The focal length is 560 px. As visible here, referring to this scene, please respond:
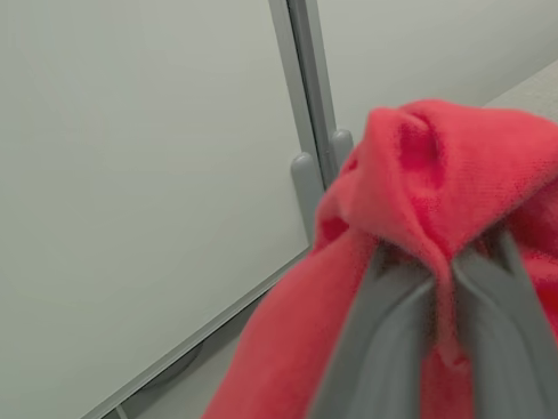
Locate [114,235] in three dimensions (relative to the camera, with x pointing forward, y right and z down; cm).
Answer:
(71.2, -17.5, 2.7)

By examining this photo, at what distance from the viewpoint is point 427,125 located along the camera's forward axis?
0.09 meters

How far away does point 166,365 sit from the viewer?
2.716ft

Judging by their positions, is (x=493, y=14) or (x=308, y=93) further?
(x=493, y=14)

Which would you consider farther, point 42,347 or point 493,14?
point 493,14

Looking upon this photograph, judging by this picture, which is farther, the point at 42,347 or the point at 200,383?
the point at 200,383

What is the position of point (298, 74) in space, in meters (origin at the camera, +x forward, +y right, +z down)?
(0.781, 0.025, -0.185)

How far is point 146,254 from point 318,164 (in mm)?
271

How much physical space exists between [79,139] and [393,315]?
2.031 ft

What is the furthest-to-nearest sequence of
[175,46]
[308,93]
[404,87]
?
[404,87], [308,93], [175,46]

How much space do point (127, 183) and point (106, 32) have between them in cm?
16.7

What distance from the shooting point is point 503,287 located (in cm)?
6.9

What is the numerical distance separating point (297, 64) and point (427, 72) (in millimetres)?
282

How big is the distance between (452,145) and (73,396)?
29.72 inches

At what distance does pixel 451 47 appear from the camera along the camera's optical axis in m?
0.95

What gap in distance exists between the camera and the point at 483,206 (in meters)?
0.08

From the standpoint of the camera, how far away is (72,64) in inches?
24.21

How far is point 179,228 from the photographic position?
0.76 m

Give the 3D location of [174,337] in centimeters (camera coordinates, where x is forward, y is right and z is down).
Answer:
(81.6, -12.7, 16.4)

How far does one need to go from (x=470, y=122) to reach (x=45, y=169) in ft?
1.99

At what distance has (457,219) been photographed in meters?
0.08

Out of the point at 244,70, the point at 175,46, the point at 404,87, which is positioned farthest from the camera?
the point at 404,87

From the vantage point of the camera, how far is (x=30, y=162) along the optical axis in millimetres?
629
